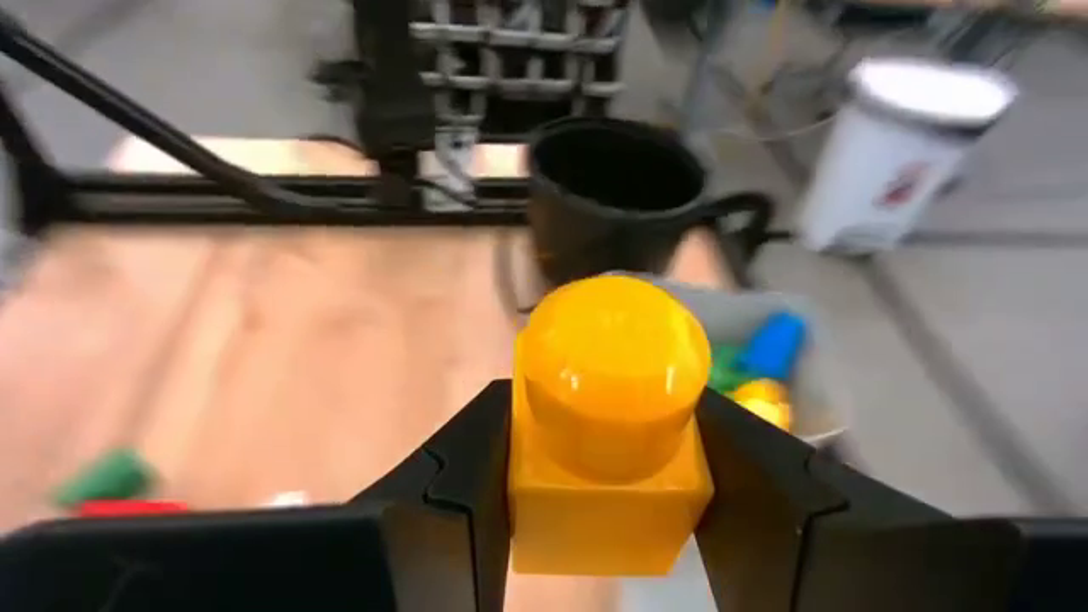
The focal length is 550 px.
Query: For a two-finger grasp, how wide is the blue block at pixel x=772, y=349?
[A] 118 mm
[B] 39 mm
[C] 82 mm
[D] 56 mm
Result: [B]
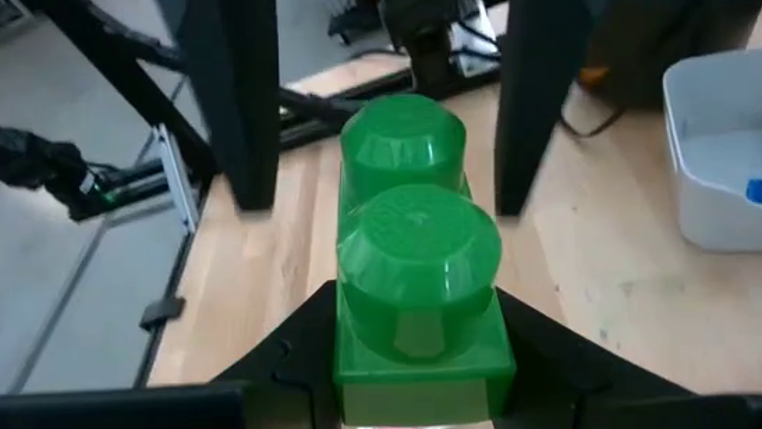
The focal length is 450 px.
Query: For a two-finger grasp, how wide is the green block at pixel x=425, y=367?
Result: 25 mm
